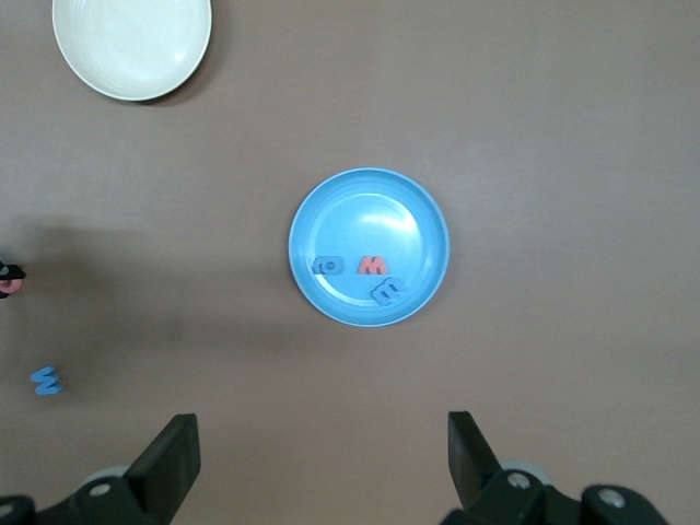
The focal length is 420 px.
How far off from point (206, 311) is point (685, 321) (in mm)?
626

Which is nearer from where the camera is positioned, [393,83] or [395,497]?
[393,83]

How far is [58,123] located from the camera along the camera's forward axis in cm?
55.5

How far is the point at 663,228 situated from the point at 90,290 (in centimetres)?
75.8

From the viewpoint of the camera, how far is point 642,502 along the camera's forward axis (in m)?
0.094

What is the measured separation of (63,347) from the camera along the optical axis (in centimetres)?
58.0

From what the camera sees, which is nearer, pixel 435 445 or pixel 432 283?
pixel 432 283

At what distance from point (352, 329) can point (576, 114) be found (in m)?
0.395

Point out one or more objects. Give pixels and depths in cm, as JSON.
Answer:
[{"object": "blue plate", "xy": [361, 207], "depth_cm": 54.1}]

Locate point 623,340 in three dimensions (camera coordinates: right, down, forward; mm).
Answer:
(354, 100, 546)

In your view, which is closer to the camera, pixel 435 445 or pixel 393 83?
pixel 393 83

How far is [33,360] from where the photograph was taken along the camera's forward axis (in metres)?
0.584

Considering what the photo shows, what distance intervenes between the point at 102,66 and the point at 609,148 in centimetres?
65.6

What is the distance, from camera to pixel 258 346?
22.35 inches

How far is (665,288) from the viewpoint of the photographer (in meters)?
0.539

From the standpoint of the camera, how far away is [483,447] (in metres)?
0.121

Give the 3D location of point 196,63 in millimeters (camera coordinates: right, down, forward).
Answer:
(-195, -250, 524)

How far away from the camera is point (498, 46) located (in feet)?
1.720
